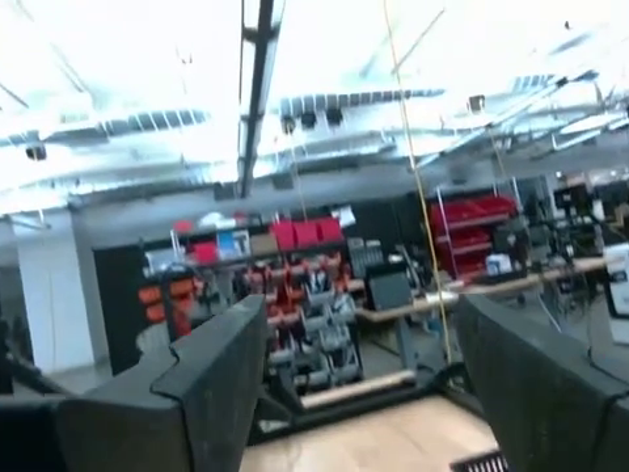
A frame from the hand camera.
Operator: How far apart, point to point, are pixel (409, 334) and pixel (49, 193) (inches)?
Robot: It comes to 157.3 inches.
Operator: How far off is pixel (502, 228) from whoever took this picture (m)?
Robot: I'd say 4.724 metres.
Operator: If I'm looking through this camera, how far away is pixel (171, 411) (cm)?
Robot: Somewhere near 5.5 centimetres.
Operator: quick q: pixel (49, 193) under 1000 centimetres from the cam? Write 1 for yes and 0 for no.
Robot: 1
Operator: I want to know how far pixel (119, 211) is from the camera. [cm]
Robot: Roughly 453.2 centimetres.
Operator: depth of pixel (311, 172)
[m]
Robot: It's 4.681 metres away.
